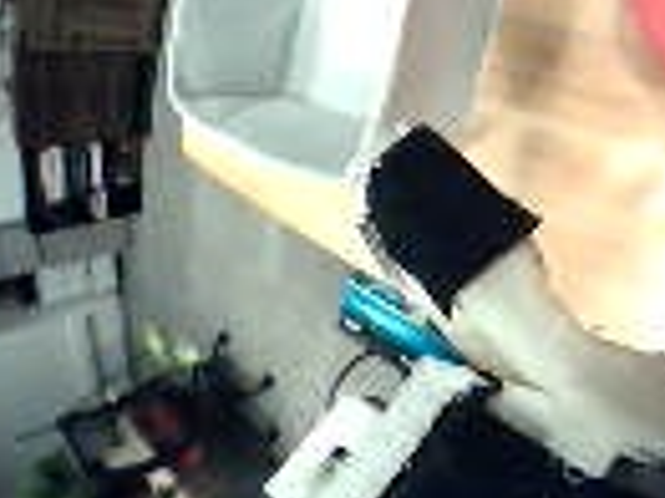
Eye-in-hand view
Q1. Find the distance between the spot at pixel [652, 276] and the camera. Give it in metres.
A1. 0.253 m

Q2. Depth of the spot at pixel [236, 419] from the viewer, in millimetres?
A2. 2336 mm

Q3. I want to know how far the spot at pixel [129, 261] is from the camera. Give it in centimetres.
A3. 302.0 cm

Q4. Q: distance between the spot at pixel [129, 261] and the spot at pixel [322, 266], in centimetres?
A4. 215.5 cm

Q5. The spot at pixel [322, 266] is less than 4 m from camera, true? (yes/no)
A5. Yes

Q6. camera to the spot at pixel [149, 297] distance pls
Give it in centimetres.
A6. 292.6 cm

